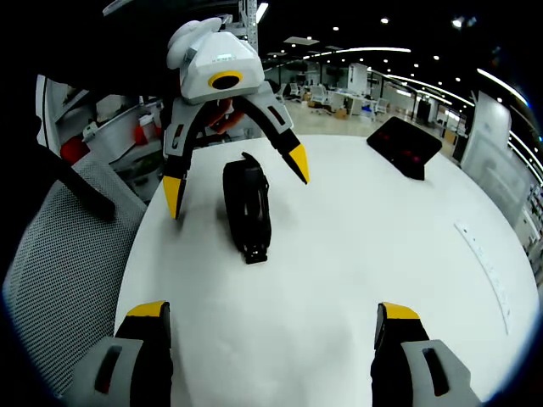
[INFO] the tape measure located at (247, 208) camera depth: 18.0cm.
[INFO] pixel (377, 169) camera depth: 35.9cm.
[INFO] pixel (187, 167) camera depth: 18.0cm.
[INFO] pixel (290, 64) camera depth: 393.1cm.
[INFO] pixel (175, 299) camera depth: 15.7cm.
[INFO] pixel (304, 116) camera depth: 324.9cm.
